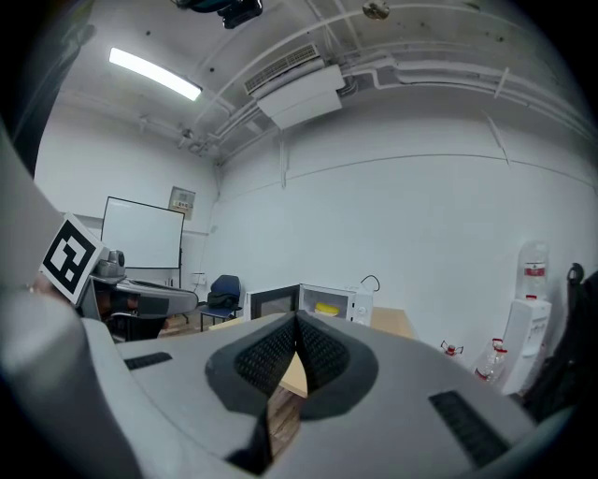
The spot seen at <327, 307> is how far from pixel <192, 269>? Measure in centimeters. -> Approximately 243 centimeters
Estimate depth: the spot seen at <327, 307>. Measure in centimeters. -> Approximately 79 centimeters
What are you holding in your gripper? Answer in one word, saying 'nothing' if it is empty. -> Nothing
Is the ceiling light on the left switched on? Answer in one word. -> Yes
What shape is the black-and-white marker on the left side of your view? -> The marker is square, and it appears tilted.
